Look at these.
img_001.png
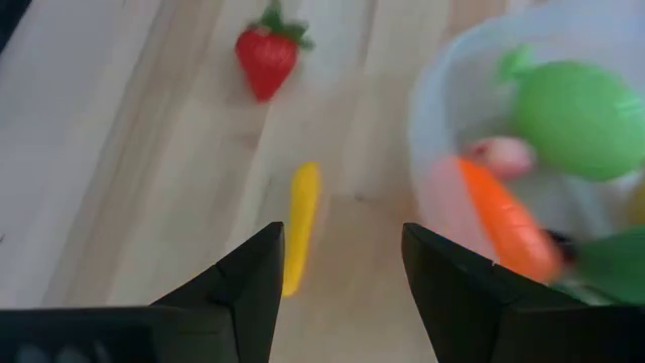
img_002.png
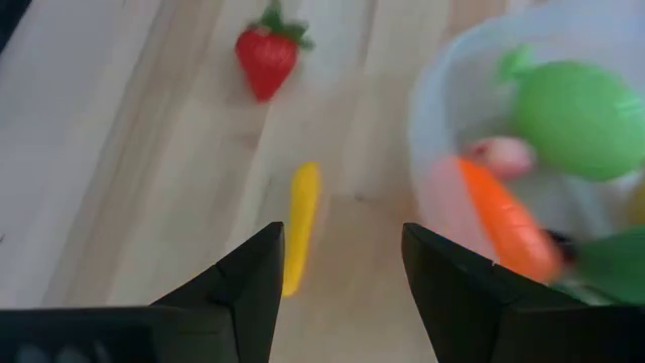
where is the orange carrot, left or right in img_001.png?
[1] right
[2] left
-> [1] right
